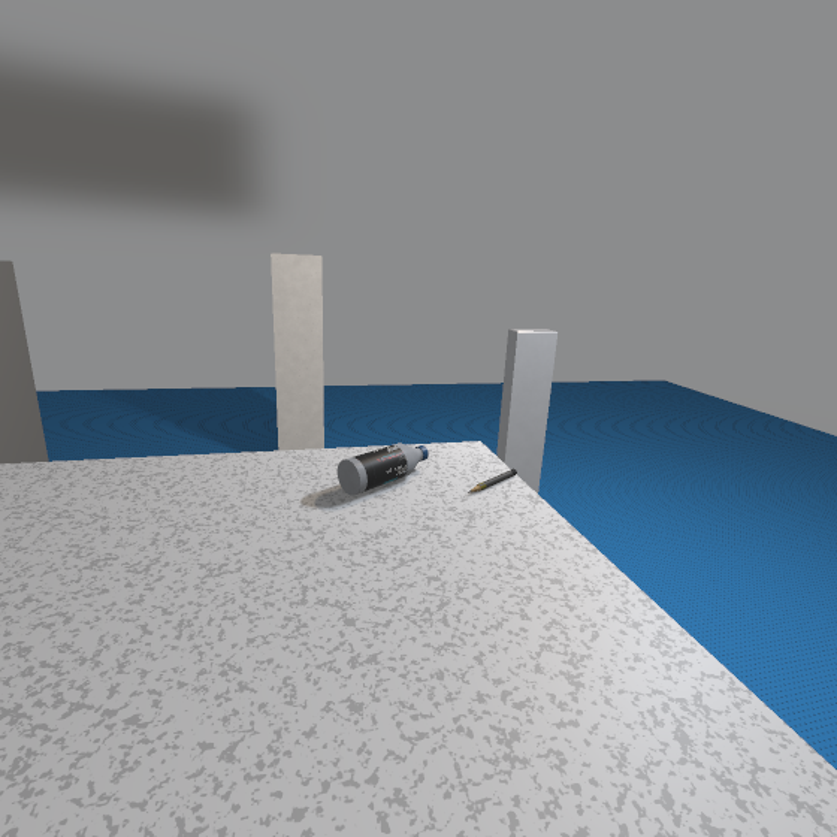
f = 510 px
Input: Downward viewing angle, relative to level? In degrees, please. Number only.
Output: 17
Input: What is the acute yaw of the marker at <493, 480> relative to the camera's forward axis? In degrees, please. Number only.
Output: 44
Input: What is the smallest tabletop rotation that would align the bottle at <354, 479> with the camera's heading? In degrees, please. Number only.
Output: 43
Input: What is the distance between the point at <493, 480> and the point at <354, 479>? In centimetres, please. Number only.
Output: 26.2
